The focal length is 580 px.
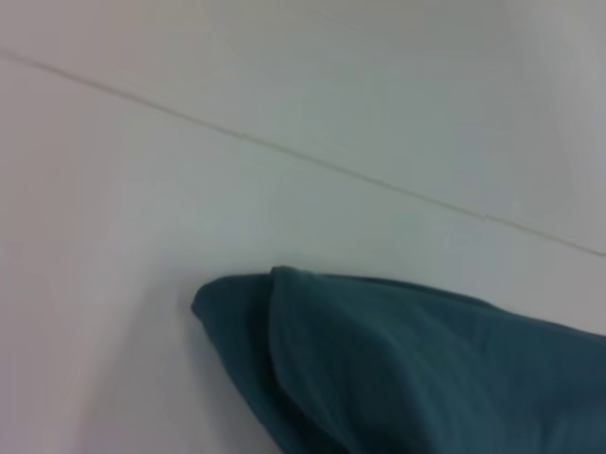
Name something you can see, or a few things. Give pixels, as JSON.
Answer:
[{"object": "shirt", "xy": [379, 370]}]

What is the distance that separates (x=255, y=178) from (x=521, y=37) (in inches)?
16.91

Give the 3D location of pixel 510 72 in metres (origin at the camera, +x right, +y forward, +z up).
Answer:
(0.203, 0.552, 0.150)

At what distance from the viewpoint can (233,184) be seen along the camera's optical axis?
309mm

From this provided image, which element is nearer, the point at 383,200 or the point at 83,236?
the point at 83,236

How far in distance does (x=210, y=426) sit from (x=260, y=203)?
4.84 inches

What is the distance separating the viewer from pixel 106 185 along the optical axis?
271 millimetres

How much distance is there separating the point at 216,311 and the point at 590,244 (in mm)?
321

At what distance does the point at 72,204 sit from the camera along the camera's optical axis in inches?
10.15

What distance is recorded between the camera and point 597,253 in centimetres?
44.2

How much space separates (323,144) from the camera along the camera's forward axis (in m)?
0.364

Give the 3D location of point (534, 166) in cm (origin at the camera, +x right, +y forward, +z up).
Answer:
(19.2, 47.1, 5.1)

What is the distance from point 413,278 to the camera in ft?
1.086

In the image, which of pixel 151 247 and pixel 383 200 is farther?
pixel 383 200

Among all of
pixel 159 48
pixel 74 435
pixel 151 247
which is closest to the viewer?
pixel 74 435

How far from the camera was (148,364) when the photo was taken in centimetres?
23.4

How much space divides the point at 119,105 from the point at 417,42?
293 mm

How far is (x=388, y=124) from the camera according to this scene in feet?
1.344
